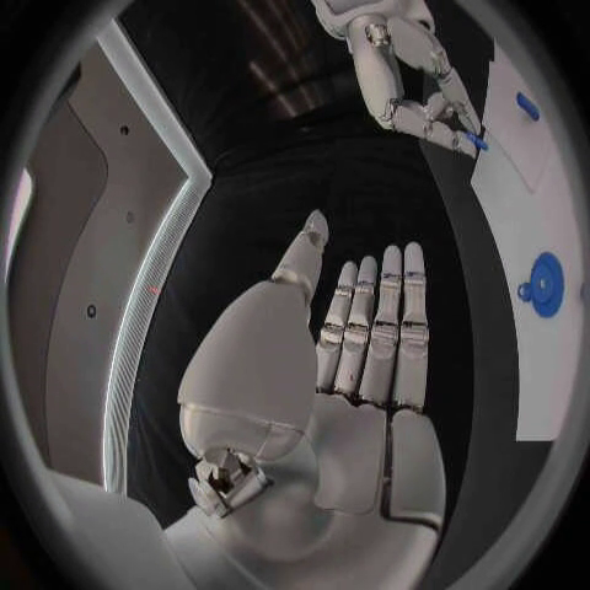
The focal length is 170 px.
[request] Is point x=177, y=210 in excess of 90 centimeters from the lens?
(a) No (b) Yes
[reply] (b)
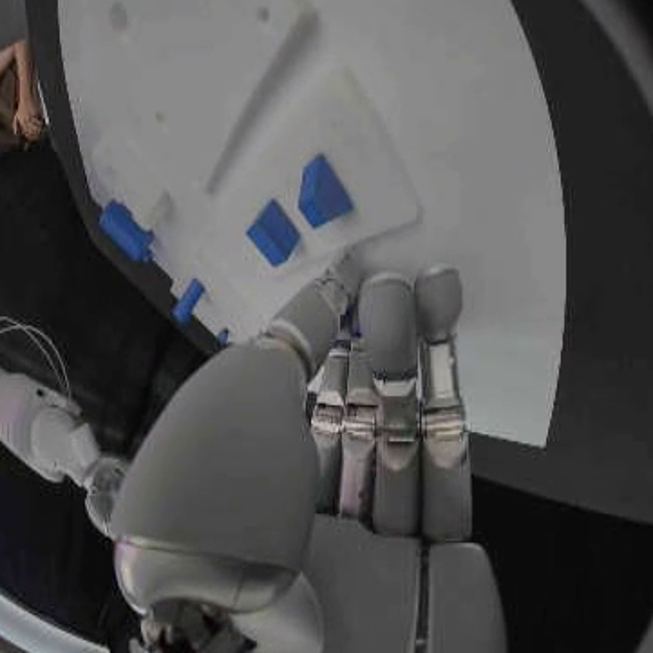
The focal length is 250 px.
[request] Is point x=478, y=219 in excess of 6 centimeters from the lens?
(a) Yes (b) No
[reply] (a)
